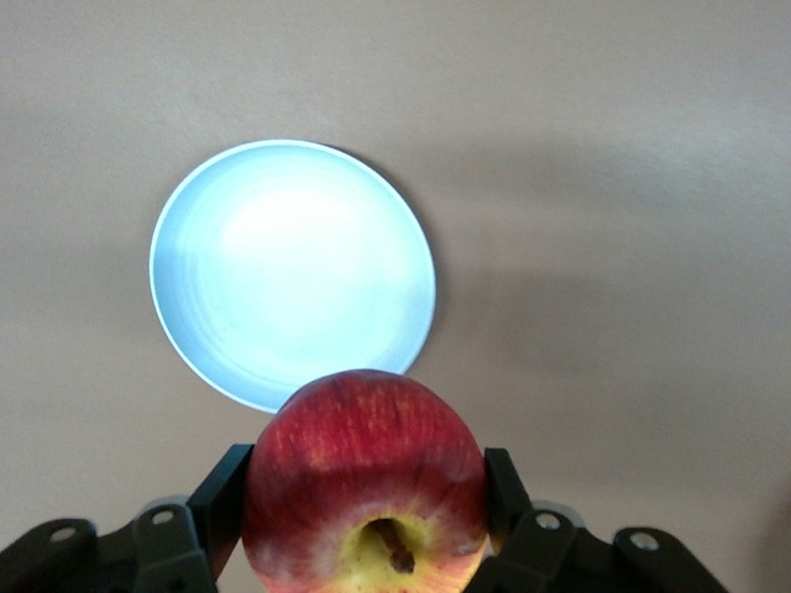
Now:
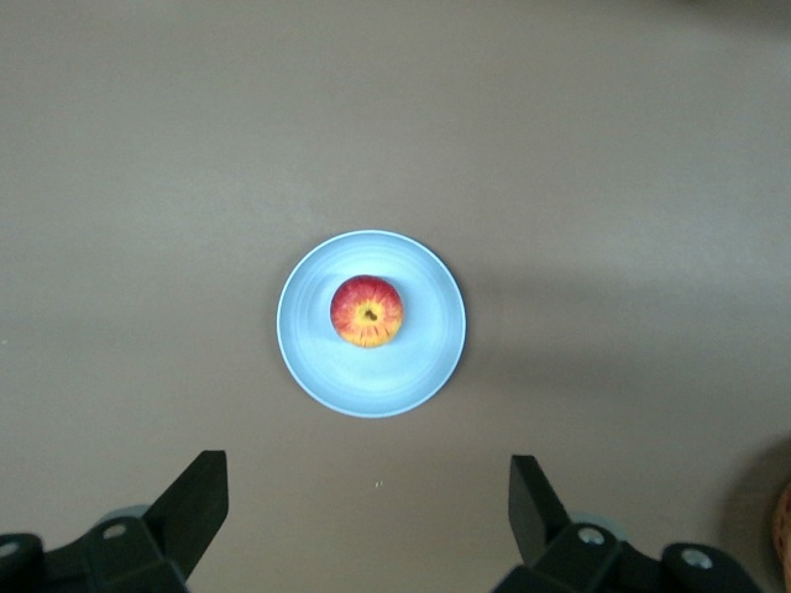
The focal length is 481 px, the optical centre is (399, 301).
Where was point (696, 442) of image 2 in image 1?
[749, 447]
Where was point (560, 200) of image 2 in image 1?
[594, 90]
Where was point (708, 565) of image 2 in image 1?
on the gripper
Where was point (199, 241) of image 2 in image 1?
[25, 154]
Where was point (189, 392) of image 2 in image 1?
[51, 371]
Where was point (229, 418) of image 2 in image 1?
[111, 405]
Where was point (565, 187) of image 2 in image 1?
[605, 66]
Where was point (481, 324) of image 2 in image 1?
[459, 284]
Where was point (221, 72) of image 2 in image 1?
out of view
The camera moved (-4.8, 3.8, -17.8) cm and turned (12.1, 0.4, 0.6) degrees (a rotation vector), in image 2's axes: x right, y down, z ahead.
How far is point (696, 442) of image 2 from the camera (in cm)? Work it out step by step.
In image 1: (749, 447)
Lens distortion: small
Corrected for the turn = (749, 447) rotated by (-12.1, -0.4, -0.6) degrees = (778, 562)
Shift in y = 562 - 442 = 120 px
Pixels from centre = 562 - 301 = 261 px
Depth = (focal length * move down - pixels from centre * move ahead) / shift = (481 * 3.8 - 261 * (-17.8)) / 120 = (1827.8 - (-4645.8)) / 120 = 6473.6 / 120 = 53.9 cm
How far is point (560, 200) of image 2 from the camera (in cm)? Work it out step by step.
In image 1: (594, 90)
Lens distortion: small
Corrected for the turn = (594, 90) rotated by (-12.1, -0.4, -0.6) degrees = (576, 201)
Shift in x = 576 - 560 = 16 px
Pixels from centre = 576 - 399 = 177 px
Depth = (focal length * move right - pixels from centre * move ahead) / shift = (481 * (-4.8) - 177 * (-17.8)) / 16 = (-2308.8 - (-3150.6)) / 16 = 841.8 / 16 = 52.6 cm
